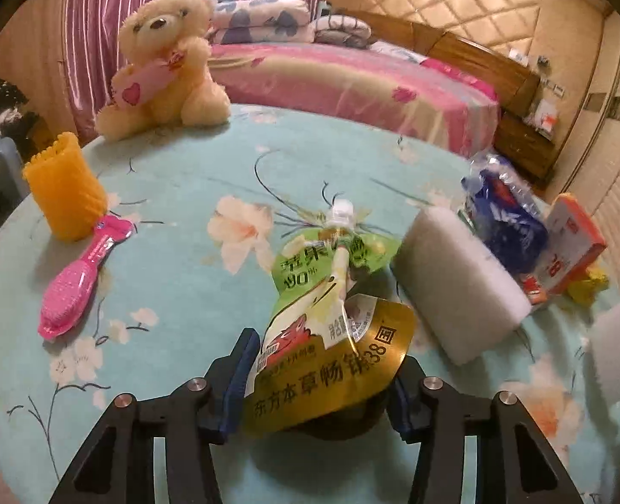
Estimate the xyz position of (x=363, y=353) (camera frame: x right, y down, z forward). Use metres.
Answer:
(0.016, 0.031, 0.079)

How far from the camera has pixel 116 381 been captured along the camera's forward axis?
0.109 m

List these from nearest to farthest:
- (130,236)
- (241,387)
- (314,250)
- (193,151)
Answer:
(241,387)
(314,250)
(130,236)
(193,151)

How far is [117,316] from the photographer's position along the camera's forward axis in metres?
0.135

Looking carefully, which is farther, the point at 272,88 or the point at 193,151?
the point at 272,88

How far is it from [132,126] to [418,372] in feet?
1.281

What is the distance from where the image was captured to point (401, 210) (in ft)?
0.742

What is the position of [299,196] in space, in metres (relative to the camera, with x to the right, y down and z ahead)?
(-0.009, -0.046, 0.222)

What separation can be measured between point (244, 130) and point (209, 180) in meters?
0.112

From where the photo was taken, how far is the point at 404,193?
24.6 cm

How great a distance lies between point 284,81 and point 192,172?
611 mm

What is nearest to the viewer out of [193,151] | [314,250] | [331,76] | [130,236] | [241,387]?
[241,387]

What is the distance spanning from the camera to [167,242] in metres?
0.176

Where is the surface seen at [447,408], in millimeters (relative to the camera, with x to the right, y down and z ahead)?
(39, 44, 60)

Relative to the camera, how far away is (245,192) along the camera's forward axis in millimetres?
219

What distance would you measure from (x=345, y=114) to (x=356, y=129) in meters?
0.342

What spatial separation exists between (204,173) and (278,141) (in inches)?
3.80

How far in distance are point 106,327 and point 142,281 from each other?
1.59 inches

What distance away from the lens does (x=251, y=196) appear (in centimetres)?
21.7

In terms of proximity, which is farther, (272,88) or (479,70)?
(479,70)

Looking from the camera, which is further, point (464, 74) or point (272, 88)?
point (464, 74)

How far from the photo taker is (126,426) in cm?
5.0

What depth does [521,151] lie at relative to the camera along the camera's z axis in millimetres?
1358
